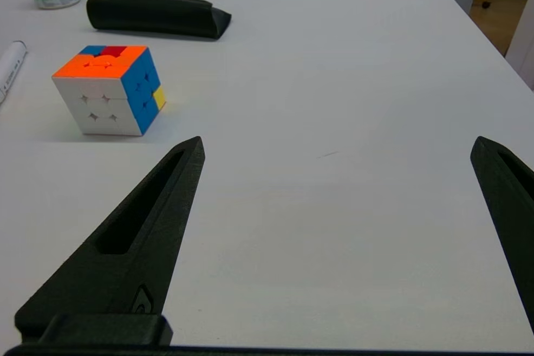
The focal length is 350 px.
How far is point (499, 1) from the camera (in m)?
2.521
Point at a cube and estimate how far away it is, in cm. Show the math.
Pixel: (108, 88)
Edges: (108, 46), (108, 135)
Size in pixels = 135 - 46 = 89 px
True size ~ 8.3 cm
Distance = focal length * true size / size in pixels = 350 * 8.3 / 89 = 32.6 cm
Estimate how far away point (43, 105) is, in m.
0.375
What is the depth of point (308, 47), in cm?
45.3
